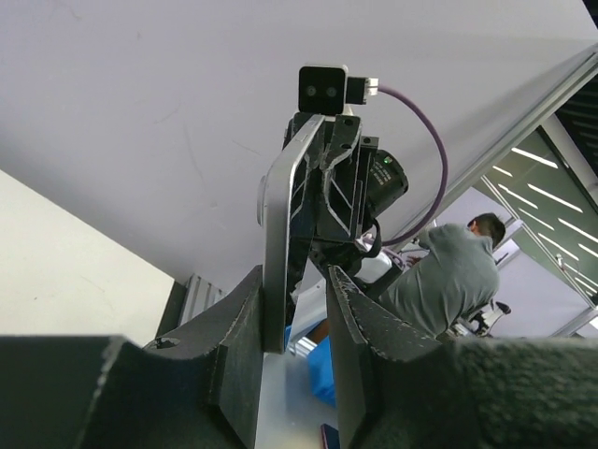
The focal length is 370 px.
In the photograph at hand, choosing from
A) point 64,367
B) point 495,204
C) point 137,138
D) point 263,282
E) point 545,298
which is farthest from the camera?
point 545,298

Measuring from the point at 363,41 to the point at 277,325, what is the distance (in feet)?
2.173

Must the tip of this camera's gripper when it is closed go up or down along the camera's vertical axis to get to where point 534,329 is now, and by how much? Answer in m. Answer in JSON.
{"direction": "down", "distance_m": 0.957}

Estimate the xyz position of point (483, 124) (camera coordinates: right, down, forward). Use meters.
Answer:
(0.387, -0.224, 0.774)

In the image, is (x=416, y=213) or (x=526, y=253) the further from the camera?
(x=526, y=253)

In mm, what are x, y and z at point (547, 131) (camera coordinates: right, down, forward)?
(2397, -965, 3539)

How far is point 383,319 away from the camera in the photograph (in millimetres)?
90

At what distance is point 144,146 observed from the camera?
0.695 metres

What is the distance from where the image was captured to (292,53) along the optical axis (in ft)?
2.157

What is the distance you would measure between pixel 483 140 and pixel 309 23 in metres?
0.444

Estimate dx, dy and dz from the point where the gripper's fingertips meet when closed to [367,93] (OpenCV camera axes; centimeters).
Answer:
(6.0, -13.9, 17.5)

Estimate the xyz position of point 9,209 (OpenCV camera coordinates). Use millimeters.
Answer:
(-472, -35, 587)

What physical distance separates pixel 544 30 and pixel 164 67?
0.721 m

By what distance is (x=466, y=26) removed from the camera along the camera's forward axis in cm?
67.8

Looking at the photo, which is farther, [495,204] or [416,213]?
[495,204]

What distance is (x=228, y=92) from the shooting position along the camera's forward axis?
67.2 cm

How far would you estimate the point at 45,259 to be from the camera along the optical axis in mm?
566

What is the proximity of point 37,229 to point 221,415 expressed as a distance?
676 mm

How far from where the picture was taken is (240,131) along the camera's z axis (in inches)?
27.88

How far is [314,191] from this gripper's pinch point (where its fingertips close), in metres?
0.093

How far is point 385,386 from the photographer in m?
0.051

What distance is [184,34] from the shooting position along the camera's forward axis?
619 mm

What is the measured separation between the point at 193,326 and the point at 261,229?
2.407ft

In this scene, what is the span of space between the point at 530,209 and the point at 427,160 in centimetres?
358.3

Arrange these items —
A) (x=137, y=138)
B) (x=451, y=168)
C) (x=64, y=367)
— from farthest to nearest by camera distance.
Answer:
(x=451, y=168), (x=137, y=138), (x=64, y=367)

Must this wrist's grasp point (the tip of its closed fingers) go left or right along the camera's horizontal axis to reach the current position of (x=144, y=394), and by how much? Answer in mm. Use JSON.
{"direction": "left", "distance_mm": 17}

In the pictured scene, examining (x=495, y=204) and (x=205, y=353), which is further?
(x=495, y=204)
